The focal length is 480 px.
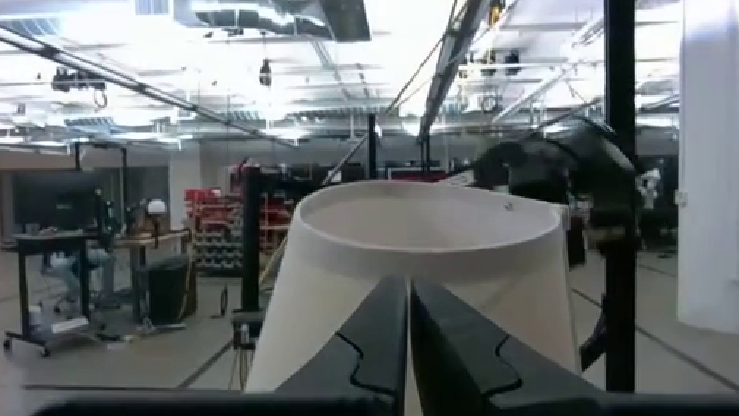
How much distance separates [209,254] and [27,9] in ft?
8.601

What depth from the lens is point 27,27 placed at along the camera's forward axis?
13.475ft

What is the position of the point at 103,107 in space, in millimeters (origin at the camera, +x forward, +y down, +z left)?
(5060, -1082, 2875)

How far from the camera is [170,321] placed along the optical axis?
12.970 ft

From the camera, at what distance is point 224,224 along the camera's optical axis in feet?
15.871

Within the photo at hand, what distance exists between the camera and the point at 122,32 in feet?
14.248

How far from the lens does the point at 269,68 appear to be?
5095 mm

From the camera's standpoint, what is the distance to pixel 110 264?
4.157 meters

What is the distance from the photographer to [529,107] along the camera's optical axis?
485.5 cm

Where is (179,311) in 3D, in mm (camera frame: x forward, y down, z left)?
(4067, 894, 1649)

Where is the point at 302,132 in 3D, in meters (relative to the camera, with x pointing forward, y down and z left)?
(5.261, -0.835, 0.746)

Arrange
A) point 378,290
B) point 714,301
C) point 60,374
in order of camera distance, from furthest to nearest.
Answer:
point 714,301 > point 60,374 > point 378,290

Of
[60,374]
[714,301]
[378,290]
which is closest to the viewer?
[378,290]

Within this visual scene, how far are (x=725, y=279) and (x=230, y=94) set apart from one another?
479.9 centimetres

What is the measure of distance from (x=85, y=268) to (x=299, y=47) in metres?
3.006

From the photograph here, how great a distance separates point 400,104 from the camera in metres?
5.066

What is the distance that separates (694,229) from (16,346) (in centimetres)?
513.1

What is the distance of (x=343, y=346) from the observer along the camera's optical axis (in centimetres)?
7.0

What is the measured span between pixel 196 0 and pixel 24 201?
222.5cm

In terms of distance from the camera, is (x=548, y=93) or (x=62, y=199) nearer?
(x=62, y=199)

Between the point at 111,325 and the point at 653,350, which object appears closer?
the point at 653,350

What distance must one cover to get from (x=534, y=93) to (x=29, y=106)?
529.8 cm

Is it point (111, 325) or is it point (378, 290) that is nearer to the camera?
point (378, 290)
